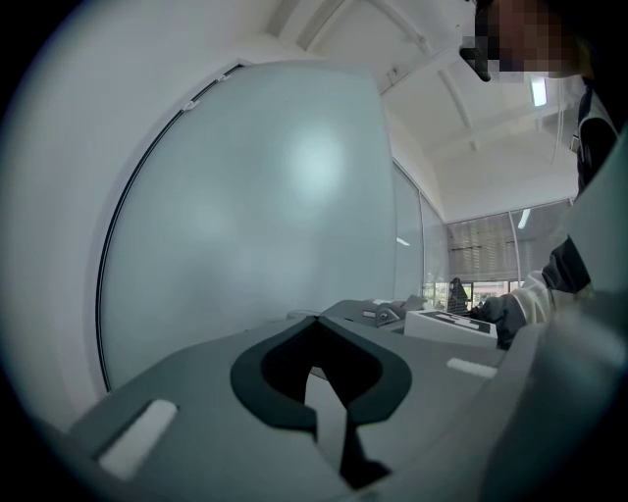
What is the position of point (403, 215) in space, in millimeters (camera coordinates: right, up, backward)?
(769, 297, -1159)

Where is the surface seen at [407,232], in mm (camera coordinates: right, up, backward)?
(804, 143, -1163)

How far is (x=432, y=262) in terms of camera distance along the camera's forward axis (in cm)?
147.9

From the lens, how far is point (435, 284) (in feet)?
4.88

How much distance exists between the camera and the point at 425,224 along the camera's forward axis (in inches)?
57.44

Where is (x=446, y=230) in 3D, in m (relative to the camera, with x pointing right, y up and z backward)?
(2.255, 0.316, -2.035)

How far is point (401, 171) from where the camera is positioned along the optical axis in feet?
4.24

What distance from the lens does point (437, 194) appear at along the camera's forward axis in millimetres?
2026

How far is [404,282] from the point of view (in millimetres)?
1057

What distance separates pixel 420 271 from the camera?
1.25 metres

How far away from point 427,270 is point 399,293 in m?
0.67

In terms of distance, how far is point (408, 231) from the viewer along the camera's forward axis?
1176 millimetres

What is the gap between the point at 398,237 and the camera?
42.08 inches

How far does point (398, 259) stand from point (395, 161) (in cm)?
98.3
